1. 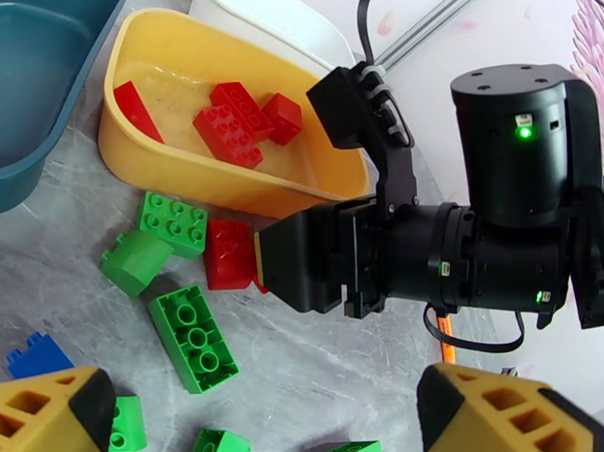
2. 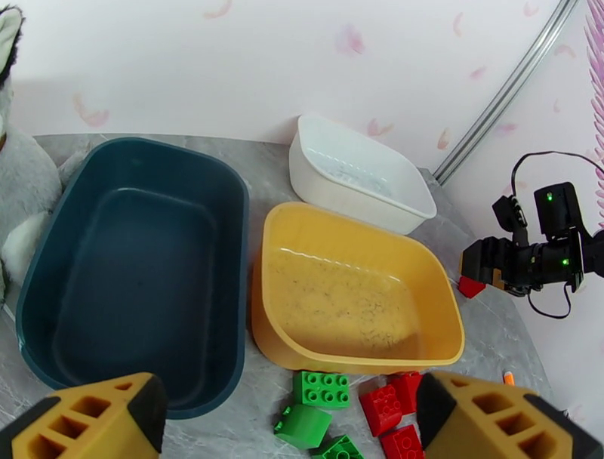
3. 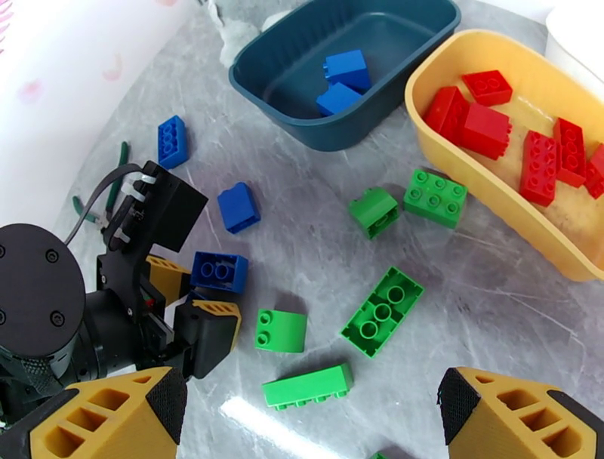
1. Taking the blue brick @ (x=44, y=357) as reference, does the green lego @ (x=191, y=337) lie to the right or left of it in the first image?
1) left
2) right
2)
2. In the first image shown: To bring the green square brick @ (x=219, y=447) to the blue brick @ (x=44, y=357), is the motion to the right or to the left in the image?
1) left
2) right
1)
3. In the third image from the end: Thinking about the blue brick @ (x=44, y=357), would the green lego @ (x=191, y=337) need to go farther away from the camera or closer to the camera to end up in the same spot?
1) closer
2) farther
1)
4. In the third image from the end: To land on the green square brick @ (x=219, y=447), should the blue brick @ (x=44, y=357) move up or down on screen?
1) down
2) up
1)
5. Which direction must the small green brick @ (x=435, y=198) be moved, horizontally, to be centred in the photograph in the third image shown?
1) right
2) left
2)
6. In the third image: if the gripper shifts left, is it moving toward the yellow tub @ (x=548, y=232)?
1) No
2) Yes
1)
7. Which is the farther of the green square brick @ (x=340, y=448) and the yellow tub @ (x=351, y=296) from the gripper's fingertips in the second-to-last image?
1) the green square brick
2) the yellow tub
2)
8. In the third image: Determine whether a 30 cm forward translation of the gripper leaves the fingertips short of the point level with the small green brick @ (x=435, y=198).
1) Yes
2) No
2)
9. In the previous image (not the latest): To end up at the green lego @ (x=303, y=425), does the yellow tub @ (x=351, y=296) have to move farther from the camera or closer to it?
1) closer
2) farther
1)
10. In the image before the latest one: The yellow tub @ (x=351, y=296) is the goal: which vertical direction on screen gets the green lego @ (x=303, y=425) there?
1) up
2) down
1)
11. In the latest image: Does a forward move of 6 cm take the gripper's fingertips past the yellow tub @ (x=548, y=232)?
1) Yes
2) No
2)
